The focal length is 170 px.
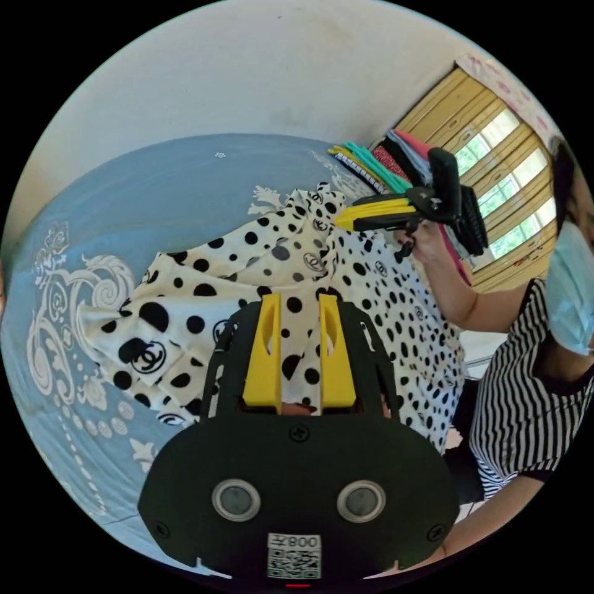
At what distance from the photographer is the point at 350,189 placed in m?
0.558

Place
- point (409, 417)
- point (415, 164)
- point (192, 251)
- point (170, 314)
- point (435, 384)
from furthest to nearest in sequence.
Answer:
point (415, 164), point (435, 384), point (409, 417), point (192, 251), point (170, 314)

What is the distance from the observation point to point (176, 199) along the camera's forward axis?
0.752ft

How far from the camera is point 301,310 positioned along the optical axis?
25.5 cm

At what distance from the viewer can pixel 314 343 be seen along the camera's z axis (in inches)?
9.66

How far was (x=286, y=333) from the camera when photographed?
0.230m

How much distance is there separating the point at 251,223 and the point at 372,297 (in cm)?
27.2

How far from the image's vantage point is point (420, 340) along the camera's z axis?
0.384m

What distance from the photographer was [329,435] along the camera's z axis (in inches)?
1.80

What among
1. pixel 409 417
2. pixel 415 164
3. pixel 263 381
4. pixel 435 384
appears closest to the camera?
pixel 263 381

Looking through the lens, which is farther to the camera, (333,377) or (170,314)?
(170,314)

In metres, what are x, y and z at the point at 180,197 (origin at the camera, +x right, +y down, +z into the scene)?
(-0.216, -0.189, 0.235)

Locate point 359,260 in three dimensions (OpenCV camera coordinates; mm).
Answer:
(135, -95, 372)

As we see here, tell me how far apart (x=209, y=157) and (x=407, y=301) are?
630mm

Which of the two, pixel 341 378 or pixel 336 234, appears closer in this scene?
pixel 341 378

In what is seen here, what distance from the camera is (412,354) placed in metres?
0.347

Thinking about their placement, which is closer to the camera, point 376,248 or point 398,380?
point 398,380

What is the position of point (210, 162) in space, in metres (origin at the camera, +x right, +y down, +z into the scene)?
(-0.213, -0.331, 0.298)

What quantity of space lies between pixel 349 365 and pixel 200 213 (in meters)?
0.312

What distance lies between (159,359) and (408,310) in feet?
1.658

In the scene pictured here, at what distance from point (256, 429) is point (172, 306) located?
17.9 cm

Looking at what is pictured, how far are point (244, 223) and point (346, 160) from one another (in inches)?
27.93

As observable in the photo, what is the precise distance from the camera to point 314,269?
0.307 m
